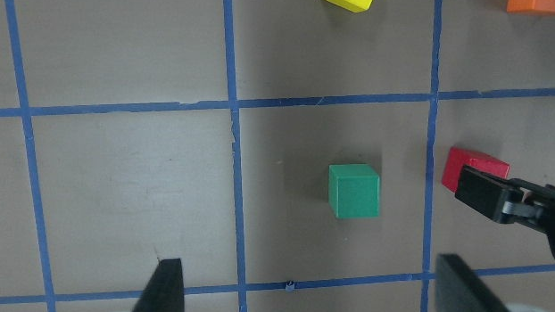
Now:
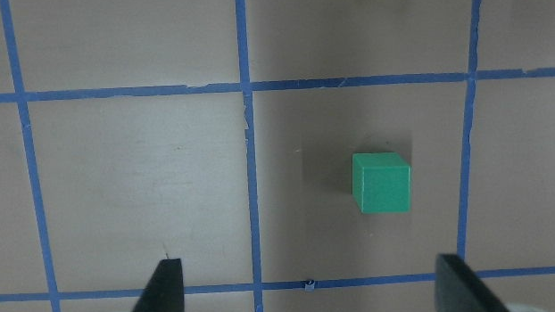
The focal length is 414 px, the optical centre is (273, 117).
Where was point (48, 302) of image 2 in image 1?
[44, 304]
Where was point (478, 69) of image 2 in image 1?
[440, 90]
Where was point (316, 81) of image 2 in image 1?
[296, 100]
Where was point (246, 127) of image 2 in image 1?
[233, 140]
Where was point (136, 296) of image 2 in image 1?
[131, 297]
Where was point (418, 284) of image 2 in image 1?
[389, 285]
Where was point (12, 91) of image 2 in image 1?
[18, 106]
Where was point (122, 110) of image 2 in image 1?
[120, 124]
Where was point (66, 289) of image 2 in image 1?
[62, 291]
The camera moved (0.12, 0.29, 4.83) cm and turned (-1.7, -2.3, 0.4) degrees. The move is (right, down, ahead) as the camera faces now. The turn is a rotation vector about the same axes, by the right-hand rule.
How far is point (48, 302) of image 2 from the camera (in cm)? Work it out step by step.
Match in image 1: (44, 304)
Lens distortion: small
Corrected for the turn = (44, 304) rotated by (1.7, 2.3, -0.4) degrees = (69, 287)
Parallax in x = 69 - 48 = 21 px
Pixels from centre = 69 - 273 = -204 px
Depth = (focal length * move right - pixels from centre * move ahead) / parallax = (414 * 0.12 - (-204) * 4.83) / 21 = (49.68 - (-985.32)) / 21 = 1035 / 21 = 49.3 cm
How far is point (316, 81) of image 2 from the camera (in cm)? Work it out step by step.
Match in image 1: (296, 100)
Lens distortion: small
Corrected for the turn = (296, 100) rotated by (1.7, 2.3, -0.4) degrees = (313, 87)
Parallax in y = 87 - 81 = 6 px, too small to triangulate
Depth ≈ 43.9 cm
